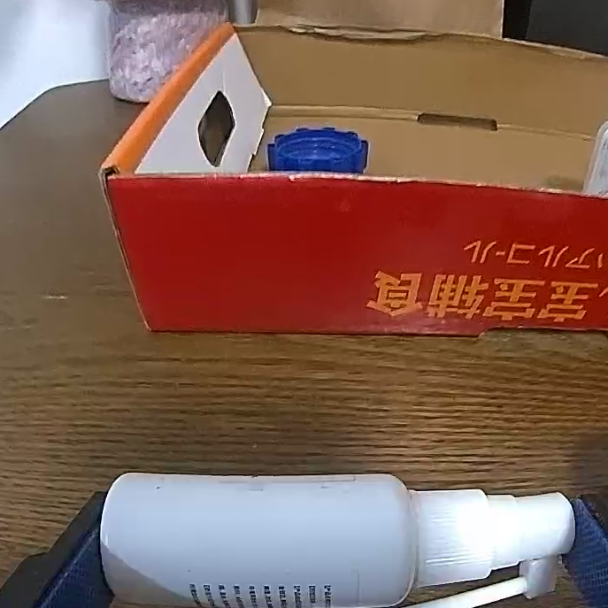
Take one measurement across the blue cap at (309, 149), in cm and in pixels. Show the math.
True span ≈ 5.4 cm
Endpoints: (266, 148), (368, 151)
Span in pixels = sqrt((368 - 266)^2 + (151 - 148)^2) = 102 px
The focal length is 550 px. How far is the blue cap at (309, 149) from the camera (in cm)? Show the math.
Depth = focal length * true span / span in pixels = 550 * 5.4 / 102 = 29.1 cm
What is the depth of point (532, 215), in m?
0.16
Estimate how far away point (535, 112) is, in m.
0.36
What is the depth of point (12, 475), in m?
0.16
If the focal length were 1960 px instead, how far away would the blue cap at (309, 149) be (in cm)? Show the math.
Depth = focal length * true span / span in pixels = 1960 * 5.4 / 102 = 103.8 cm
